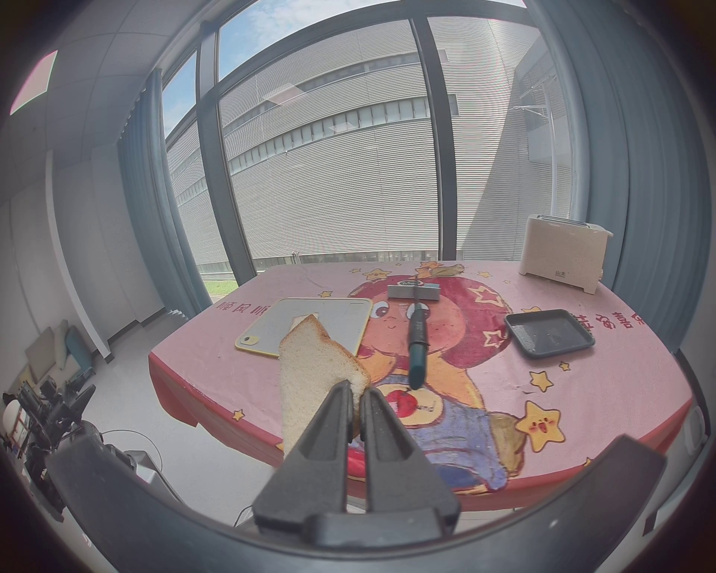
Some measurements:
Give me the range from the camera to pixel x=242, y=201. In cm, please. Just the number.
121.3

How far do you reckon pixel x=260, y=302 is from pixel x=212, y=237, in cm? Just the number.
147.6

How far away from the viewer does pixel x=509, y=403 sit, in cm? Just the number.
17.4

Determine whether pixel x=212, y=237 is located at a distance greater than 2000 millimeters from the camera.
No

